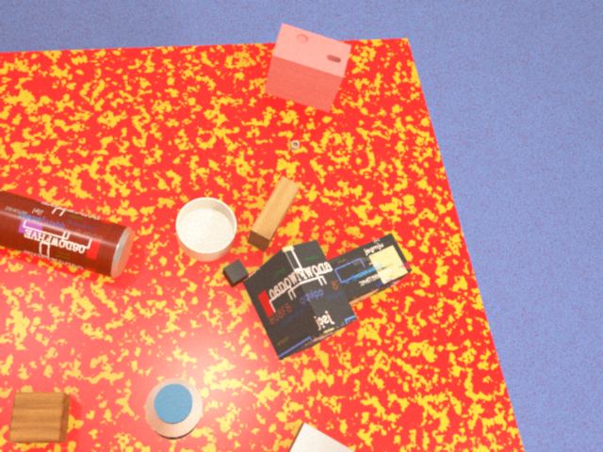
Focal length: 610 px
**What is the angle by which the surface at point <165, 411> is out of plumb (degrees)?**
90

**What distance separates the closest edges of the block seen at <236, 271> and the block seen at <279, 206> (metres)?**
0.03

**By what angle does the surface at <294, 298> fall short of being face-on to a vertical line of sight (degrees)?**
62

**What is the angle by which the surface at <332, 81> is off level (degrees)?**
90

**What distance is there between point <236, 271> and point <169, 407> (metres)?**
0.18

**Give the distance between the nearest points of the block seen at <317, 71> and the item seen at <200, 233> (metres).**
0.16

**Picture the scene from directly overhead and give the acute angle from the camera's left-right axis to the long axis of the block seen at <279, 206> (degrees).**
63

